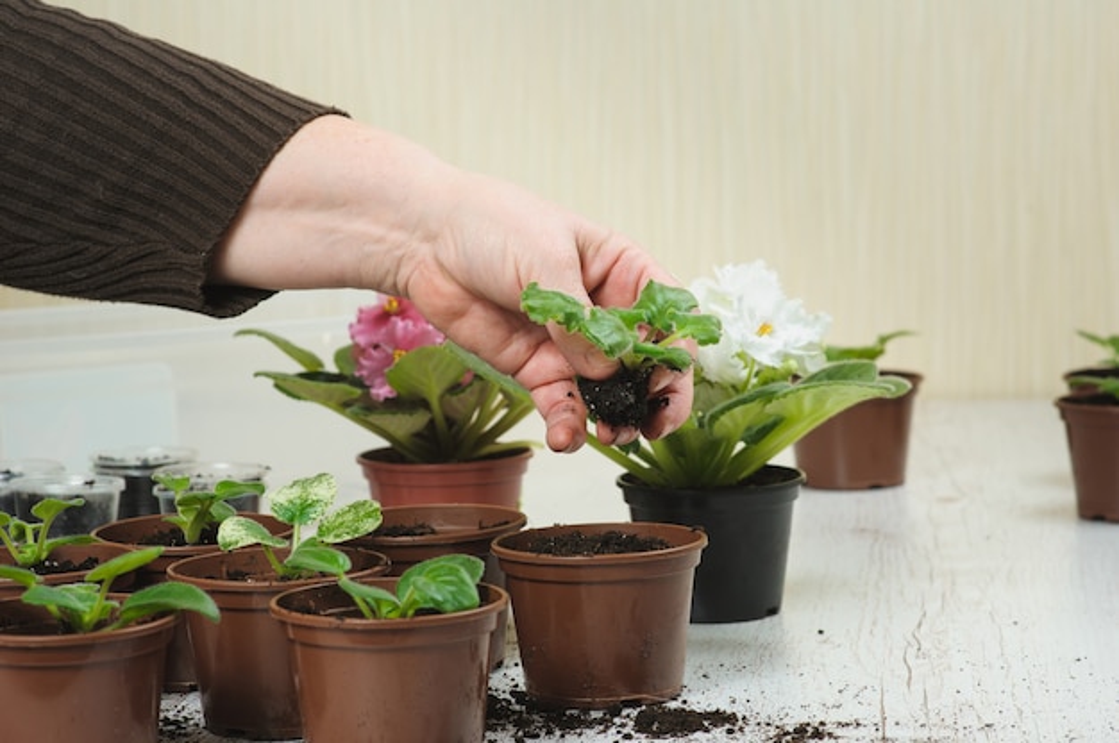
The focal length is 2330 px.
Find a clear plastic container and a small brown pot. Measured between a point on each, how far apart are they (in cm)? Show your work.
Clear plastic container: at (211, 479), depth ≈ 120.3 cm
Small brown pot: at (603, 617), depth ≈ 94.7 cm
Gap in the image plane ≈ 20.2 cm
Depth gap = 120.3 − 94.7 = 25.6 cm
Total distance = √(gap in the image plane² + depth gap²) = √(20.2² + 25.6²) = 32.6 cm
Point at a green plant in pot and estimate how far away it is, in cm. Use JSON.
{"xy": [742, 436], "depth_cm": 110.6}
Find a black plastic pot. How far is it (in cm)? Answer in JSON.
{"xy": [730, 538], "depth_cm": 109.6}
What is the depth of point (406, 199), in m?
0.98
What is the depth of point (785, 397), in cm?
107.2
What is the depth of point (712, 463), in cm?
111.0
